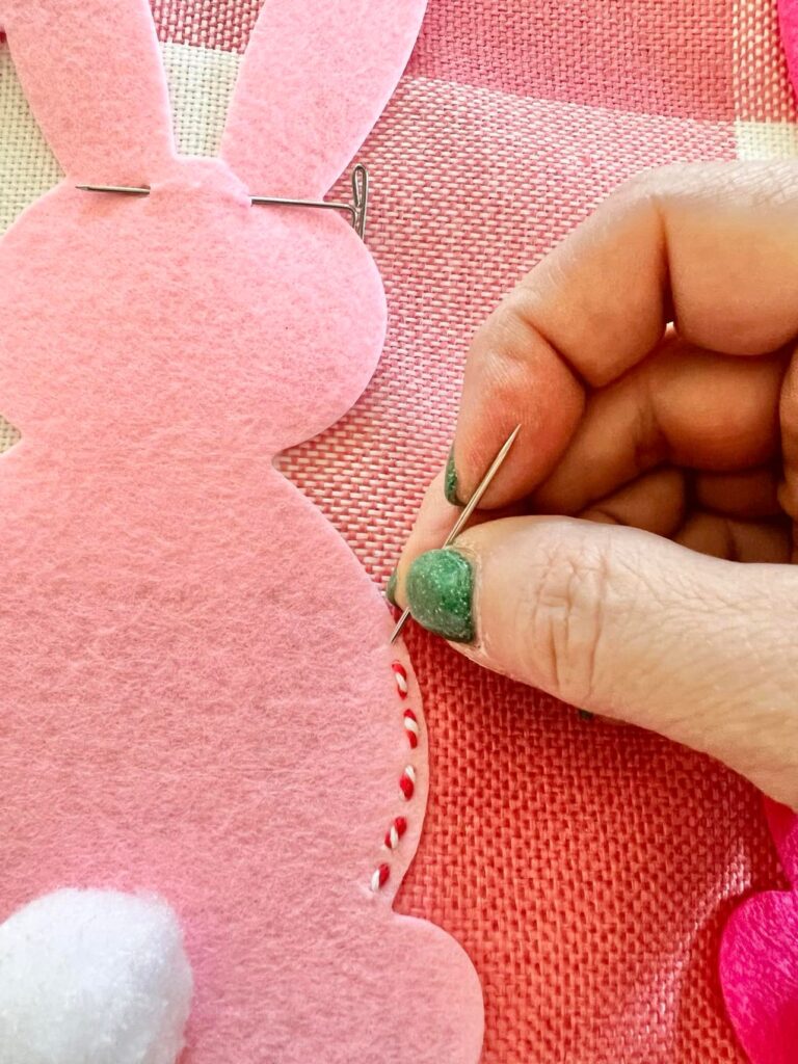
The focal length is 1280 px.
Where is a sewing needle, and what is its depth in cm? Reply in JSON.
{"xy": [468, 512], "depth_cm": 14.7}
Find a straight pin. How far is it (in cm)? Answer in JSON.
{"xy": [282, 202], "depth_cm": 17.2}
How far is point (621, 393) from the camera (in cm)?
15.1
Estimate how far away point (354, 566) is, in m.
0.158
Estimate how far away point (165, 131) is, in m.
0.173
